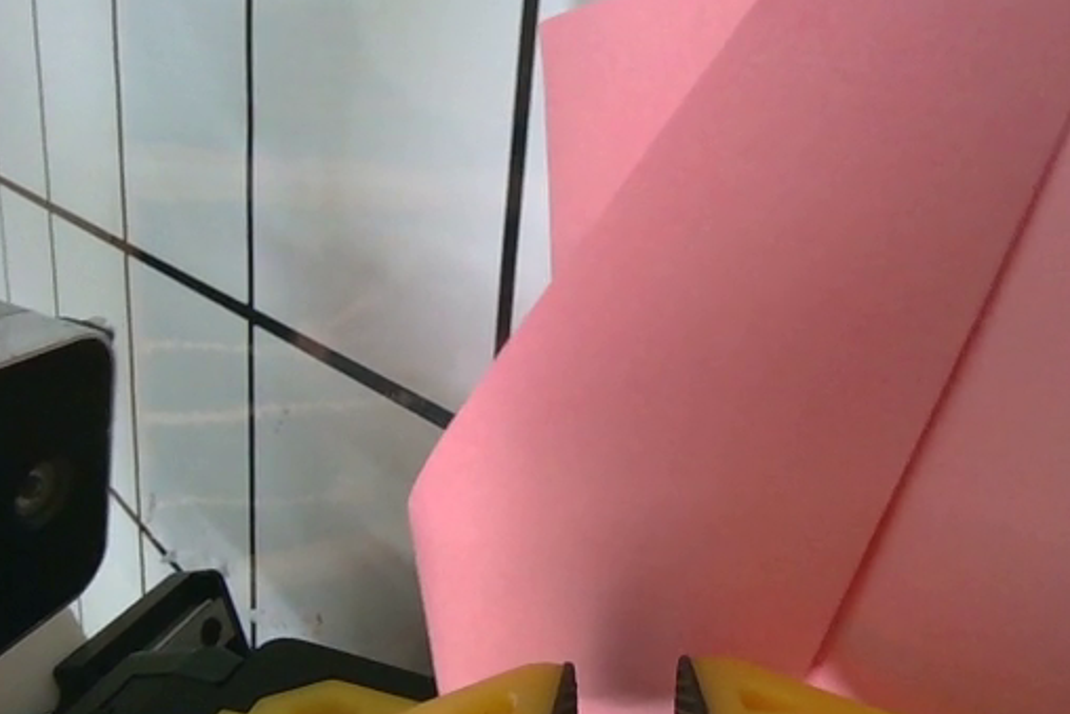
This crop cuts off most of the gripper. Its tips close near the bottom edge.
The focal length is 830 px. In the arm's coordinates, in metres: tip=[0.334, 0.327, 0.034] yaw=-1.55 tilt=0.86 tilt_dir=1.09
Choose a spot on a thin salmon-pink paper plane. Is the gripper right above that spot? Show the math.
Thin salmon-pink paper plane: at (885, 403)
Spot straight below the gripper: (661, 688)
Error right in the picture ≈ 0.022 m
Error up in the picture ≈ 0.034 m
Picture right, in the arm's axes = (cos(yaw), sin(yaw)) = (cos(-1.55), sin(-1.55)) = (0.021, -1.000)
Picture up, in the arm's axes = (-sin(yaw), cos(yaw)) = (1.000, 0.021)
Move = error right × picture right + error up × picture up = 0.022 × (0.021, -1.000) + 0.034 × (1.000, 0.021) = (0.034, -0.021) m
Goal = tip + move = (0.334, 0.327) + (0.034, -0.021) = (0.368, 0.306) m
Length of the move = √(0.034² + (-0.021)²) = 0.040 m
Lined up (within 0.02 m)? 0.040 ≥ 0.02, so no
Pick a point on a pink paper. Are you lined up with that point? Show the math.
Pink paper: at (664, 477)
Spot straight below the gripper: (661, 688)
Error right in the picture ≈ -0.001 m
Error up in the picture ≈ 0.024 m
Picture right, in the arm's axes = (cos(yaw), sin(yaw)) = (cos(-1.55), sin(-1.55)) = (0.021, -1.000)
Picture up, in the arm's axes = (-sin(yaw), cos(yaw)) = (1.000, 0.021)
Move = error right × picture right + error up × picture up = -0.001 × (0.021, -1.000) + 0.024 × (1.000, 0.021) = (0.024, 0.002) m
Goal = tip + move = (0.334, 0.327) + (0.024, 0.002) = (0.358, 0.329) m
Length of the move = √(0.024² + 0.002²) = 0.024 m
Lined up (within 0.02 m)? 0.024 ≥ 0.02, so no
